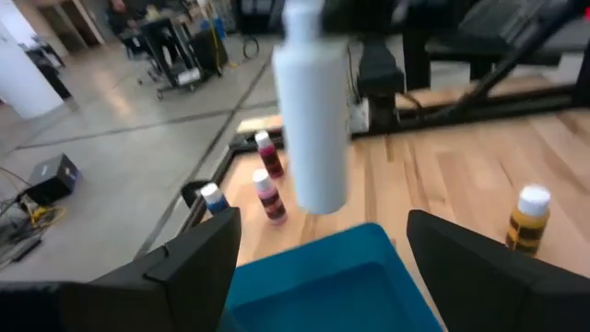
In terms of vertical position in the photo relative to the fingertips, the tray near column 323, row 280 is further down.
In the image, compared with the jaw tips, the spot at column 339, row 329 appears lower.
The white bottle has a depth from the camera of 203 mm.
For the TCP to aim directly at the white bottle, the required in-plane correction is 0 mm left and 26 mm up.
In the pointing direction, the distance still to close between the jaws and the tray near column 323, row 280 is 240 mm.
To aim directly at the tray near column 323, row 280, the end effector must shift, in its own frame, down.
